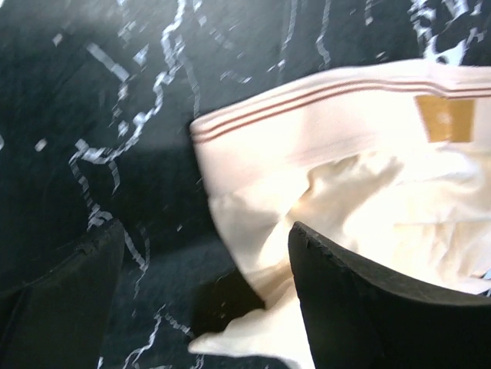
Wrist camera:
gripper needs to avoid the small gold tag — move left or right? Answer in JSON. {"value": "left"}
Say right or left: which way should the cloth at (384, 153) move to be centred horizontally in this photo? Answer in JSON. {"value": "left"}
